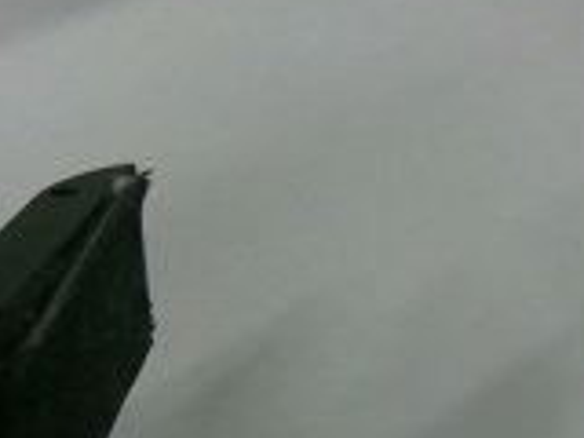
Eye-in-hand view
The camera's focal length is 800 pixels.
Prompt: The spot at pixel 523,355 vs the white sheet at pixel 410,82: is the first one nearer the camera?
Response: Yep.

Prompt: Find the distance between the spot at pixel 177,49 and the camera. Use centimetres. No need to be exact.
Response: Approximately 16 cm.

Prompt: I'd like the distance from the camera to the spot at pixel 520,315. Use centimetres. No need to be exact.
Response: Approximately 13 cm.

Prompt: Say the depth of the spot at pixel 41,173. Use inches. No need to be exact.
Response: Approximately 6 in.

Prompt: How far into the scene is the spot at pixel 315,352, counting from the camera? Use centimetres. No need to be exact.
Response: Approximately 13 cm.

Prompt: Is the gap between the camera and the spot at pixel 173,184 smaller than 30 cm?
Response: Yep.

